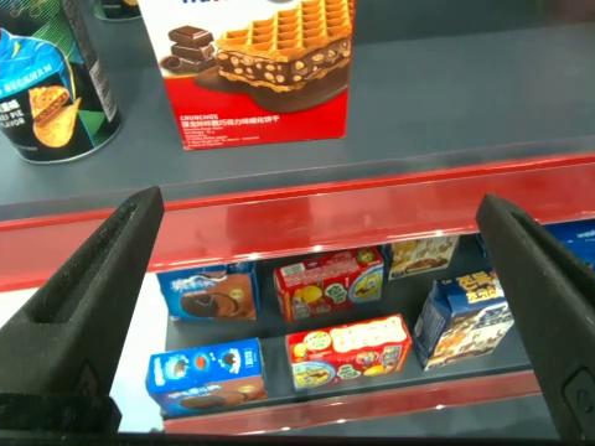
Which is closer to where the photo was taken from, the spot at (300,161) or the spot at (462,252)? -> the spot at (300,161)
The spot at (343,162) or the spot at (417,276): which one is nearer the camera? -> the spot at (343,162)
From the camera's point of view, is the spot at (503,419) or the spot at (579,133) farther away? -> the spot at (503,419)
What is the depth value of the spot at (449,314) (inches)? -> 17 inches
